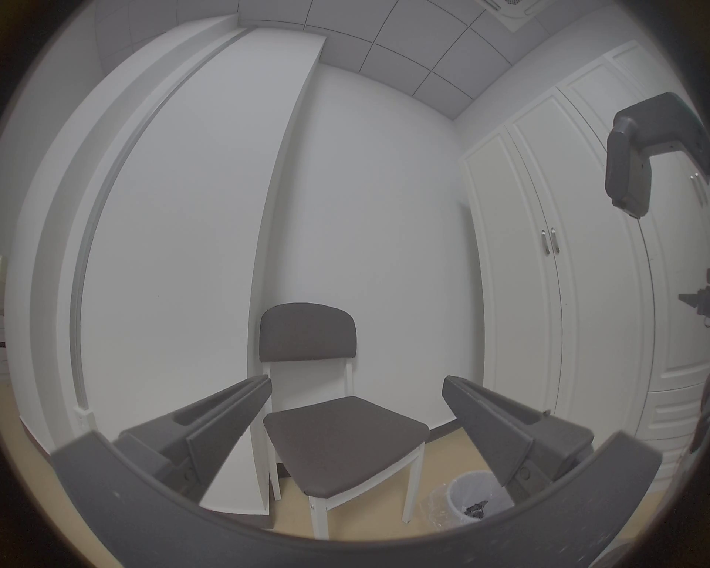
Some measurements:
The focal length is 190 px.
what is distance of the spot at pixel (208, 238) to the camera
In millimeters, please.

430

What's the camera-distance offset of the spot at pixel (302, 263) beyond the spot at pixel (273, 195)? In millimeters, please.

118

Guess how far the spot at pixel (328, 438) is from the lens. In millimeters, please.

404

which is deeper the spot at pixel (345, 356) or the spot at pixel (413, 164)

spot at pixel (413, 164)

